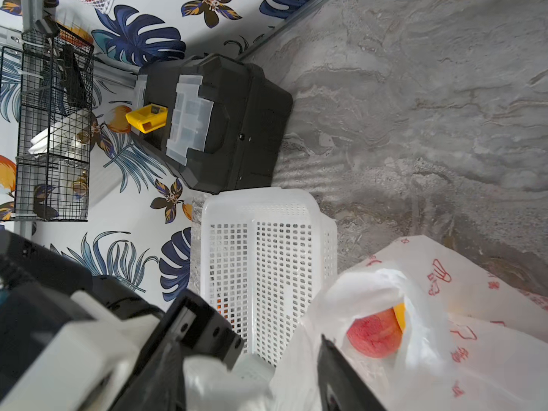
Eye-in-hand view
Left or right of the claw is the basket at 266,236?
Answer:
right
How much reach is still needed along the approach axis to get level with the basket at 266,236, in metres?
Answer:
~0.366 metres
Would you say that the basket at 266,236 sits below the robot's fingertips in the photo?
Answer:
no
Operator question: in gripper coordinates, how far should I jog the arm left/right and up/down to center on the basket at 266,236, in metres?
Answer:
0.030 metres right, 0.179 metres down
